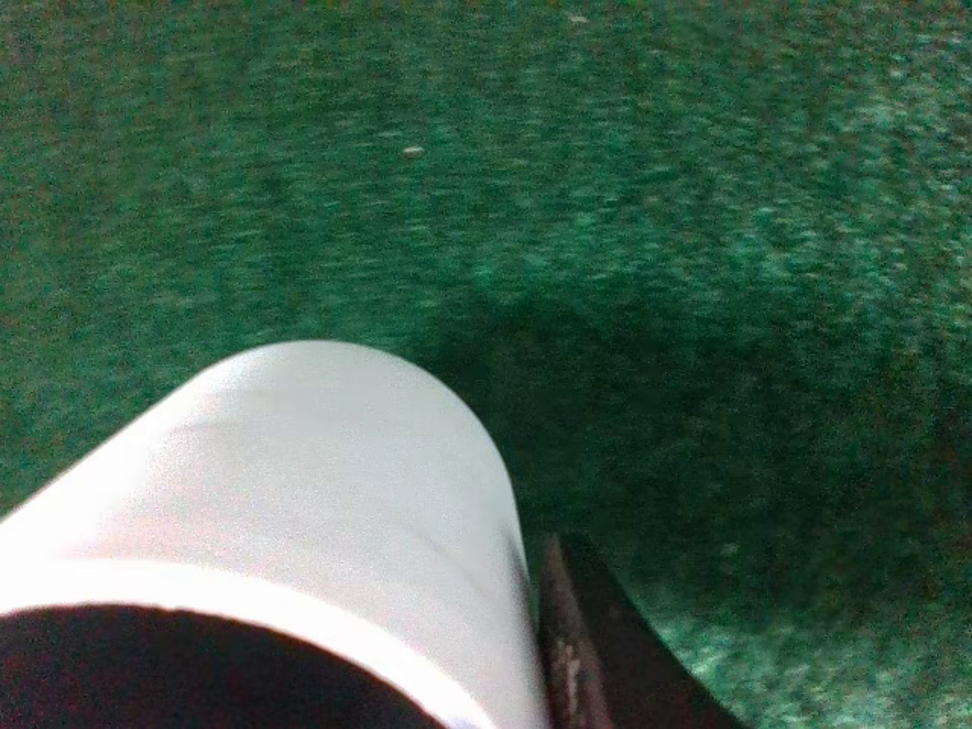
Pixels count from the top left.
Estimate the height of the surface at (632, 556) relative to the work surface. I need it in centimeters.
0.0 centimeters
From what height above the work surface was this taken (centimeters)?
19.5 centimeters
